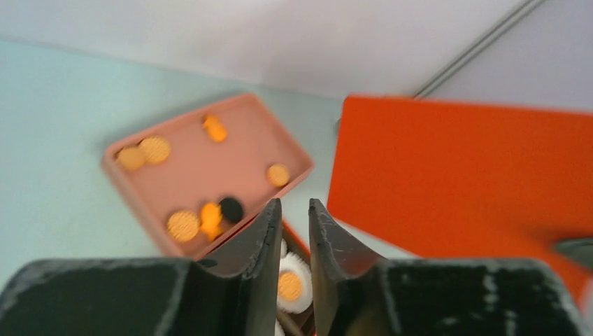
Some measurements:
Which image half, right or left, should the arm drop a lid in so it shares a side with the orange cookie @ column 155, row 146?
Answer: Left
After turning the image a quarter turn counterclockwise, would the lid @ column 462, row 178 sit below or above the orange cookie @ column 155, row 146?
Answer: Above
Is the left half of the image free of the lid @ column 462, row 178?
Answer: Yes
Under the rule 'ignore the lid @ column 462, row 178 unless it is the nearer of it and the orange cookie @ column 155, row 146 to the lens', is the lid @ column 462, row 178 ignored?
Answer: No
